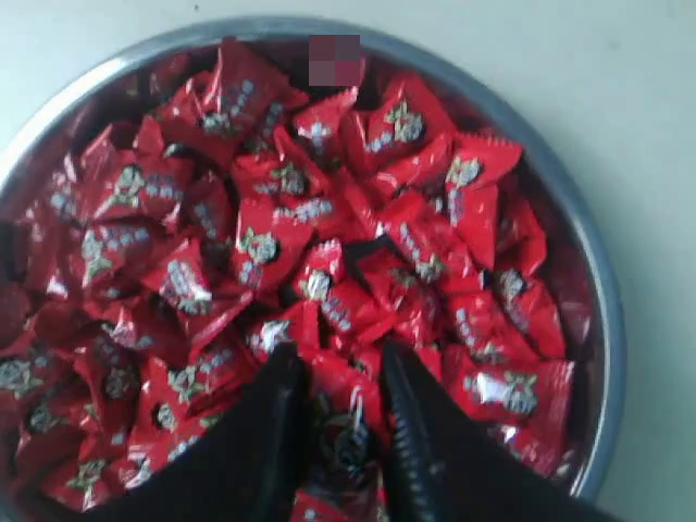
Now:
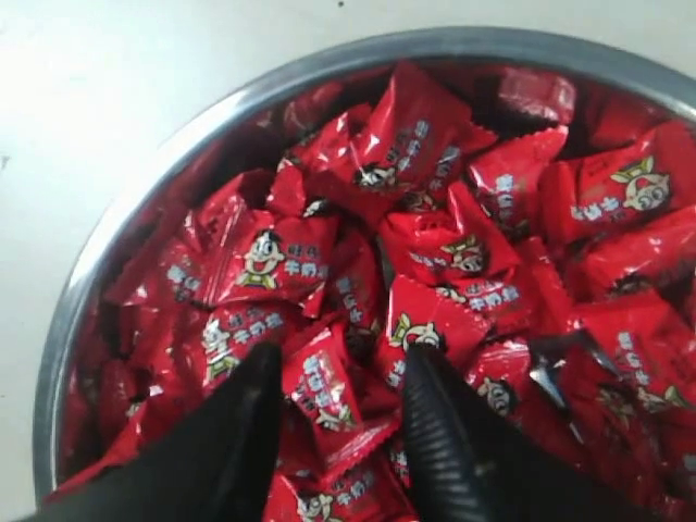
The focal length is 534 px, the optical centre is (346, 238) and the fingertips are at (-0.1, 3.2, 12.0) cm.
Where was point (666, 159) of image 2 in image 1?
[416, 104]
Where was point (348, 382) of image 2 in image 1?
[204, 279]
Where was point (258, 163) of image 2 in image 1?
[127, 120]
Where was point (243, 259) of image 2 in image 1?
[113, 187]
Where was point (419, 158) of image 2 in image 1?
[247, 108]
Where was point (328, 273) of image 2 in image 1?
[184, 197]
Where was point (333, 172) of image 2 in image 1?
[182, 119]
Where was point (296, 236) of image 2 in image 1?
[155, 168]
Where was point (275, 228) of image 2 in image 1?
[137, 162]
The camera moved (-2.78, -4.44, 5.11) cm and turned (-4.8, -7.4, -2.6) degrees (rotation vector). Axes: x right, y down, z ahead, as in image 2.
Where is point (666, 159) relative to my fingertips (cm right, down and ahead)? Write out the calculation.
Same point in image 1: (416, 104)
Lens distortion: small
Corrected for the turn = (416, 104) rotated by (4.8, 7.4, 2.6) degrees = (498, 56)
Disparity in x = 498 - 666 = -168 px
Pixels from centre = 498 - 346 = 152 px
Depth = (focal length * move right - pixels from centre * move ahead) / disparity = (534 * (-2.78) - 152 * 5.11) / (-168) = (-1484.52 - 776.72) / (-168) = -2261.24 / (-168) = 13.5 cm
Right of the camera = (x - centre x) * depth / focal length = (666 - 346) * 13.5 / 534 = 8.1 cm
Down from the camera = (y - centre y) * depth / focal length = (159 - 238) * 13.5 / 534 = -2.0 cm
Offset = (right, down, depth) - fingertips = (8.1, -2.0, 13.5) - (-0.1, 3.2, 12.0) = (8.2, -5.2, 1.5) cm
Between the fingers? no
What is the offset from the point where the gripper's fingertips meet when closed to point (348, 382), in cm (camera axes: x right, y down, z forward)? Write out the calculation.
Same point in image 1: (204, 279)
Lens distortion: small
Corrected for the turn = (204, 279) rotated by (4.8, 7.4, 2.6) degrees = (275, 229)
Disparity in y = 229 - 382 = -153 px
Pixels from centre = 229 - 238 = -9 px
Depth = (focal length * move down - pixels from centre * move ahead) / disparity = (534 * (-4.44) - (-9) * 5.11) / (-153) = (-2370.96 - (-45.99)) / (-153) = -2324.97 / (-153) = 15.2 cm
Right of the camera = (x - centre x) * depth / focal length = (348 - 346) * 15.2 / 534 = 0.1 cm
Down from the camera = (y - centre y) * depth / focal length = (382 - 238) * 15.2 / 534 = 4.1 cm
Offset = (right, down, depth) - fingertips = (0.1, 4.1, 15.2) - (-0.1, 3.2, 12.0) = (0.2, 0.9, 3.2) cm
Between the fingers? no
